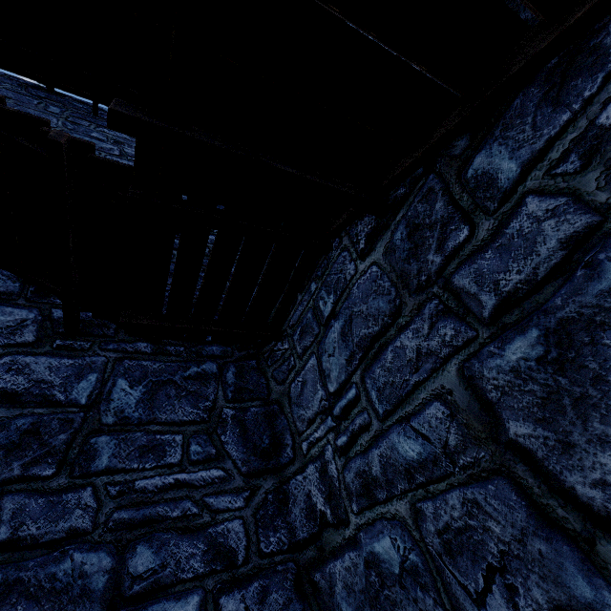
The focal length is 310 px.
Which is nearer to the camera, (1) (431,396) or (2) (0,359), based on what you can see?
(1) (431,396)

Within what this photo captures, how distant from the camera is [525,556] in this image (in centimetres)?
125

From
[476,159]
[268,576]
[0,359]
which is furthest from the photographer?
[0,359]

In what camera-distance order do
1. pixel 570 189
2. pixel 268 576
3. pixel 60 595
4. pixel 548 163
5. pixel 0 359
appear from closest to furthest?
pixel 570 189, pixel 548 163, pixel 60 595, pixel 268 576, pixel 0 359

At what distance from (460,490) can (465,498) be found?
4 centimetres

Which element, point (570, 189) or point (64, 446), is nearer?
point (570, 189)

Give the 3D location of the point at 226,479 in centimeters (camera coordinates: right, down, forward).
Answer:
(-76, 168, 295)

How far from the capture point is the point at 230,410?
11.4 feet

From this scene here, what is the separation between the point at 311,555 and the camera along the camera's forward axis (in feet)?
8.32

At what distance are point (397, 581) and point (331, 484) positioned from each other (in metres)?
0.78

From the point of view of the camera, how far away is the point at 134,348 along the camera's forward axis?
3.53 m

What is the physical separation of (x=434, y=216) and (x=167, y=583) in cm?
324

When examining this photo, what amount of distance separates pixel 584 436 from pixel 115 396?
11.7 ft

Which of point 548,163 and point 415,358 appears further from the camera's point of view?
point 415,358

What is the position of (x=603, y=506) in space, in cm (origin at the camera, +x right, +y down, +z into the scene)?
(104, 70, 107)

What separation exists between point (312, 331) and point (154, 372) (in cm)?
186

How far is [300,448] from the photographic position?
3.03 m

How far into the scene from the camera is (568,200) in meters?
1.27

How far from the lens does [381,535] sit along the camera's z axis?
6.40ft

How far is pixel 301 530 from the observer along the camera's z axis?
269cm

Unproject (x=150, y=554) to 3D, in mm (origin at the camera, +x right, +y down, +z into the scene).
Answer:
(-1202, 1927, 2367)

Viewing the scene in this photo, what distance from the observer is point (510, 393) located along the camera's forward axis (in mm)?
1380

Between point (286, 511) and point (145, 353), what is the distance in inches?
89.5
